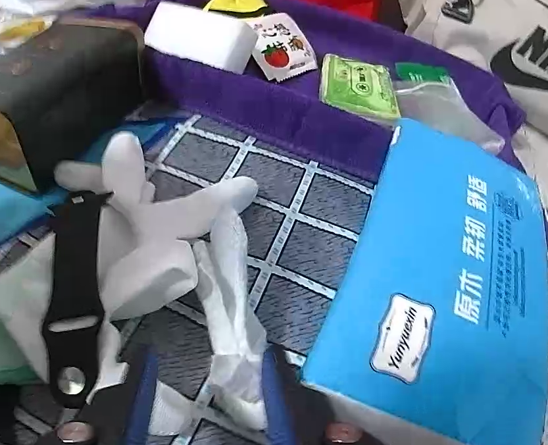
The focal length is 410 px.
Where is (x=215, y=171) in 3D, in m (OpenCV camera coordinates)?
(-0.034, -0.030, 0.236)

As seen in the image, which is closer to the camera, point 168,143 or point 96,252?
point 96,252

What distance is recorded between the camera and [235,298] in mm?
156

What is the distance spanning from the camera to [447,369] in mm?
108

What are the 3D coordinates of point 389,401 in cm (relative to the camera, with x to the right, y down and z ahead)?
(3.3, 4.8, 10.1)

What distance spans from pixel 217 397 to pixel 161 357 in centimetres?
3.1

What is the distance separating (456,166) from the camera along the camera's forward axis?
6.86 inches

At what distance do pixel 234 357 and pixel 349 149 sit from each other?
0.146 meters

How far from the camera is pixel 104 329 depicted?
0.135m

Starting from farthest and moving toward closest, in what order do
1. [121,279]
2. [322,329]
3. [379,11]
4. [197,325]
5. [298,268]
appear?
[379,11]
[298,268]
[197,325]
[121,279]
[322,329]

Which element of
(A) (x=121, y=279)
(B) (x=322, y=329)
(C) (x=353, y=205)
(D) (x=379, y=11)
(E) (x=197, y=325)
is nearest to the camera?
(B) (x=322, y=329)

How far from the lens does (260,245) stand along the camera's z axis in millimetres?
204

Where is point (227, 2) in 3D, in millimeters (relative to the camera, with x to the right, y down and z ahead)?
(-37, -217, 355)

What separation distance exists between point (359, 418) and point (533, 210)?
0.433 feet

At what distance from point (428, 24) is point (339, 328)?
1.207 feet

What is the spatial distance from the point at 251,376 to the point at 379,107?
196 mm

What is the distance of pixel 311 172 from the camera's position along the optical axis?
24.4 cm

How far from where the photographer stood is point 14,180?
206 millimetres

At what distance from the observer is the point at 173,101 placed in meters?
0.269

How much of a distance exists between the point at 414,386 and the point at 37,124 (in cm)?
20.6

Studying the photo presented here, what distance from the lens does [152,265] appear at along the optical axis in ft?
0.485

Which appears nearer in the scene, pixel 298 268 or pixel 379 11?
pixel 298 268
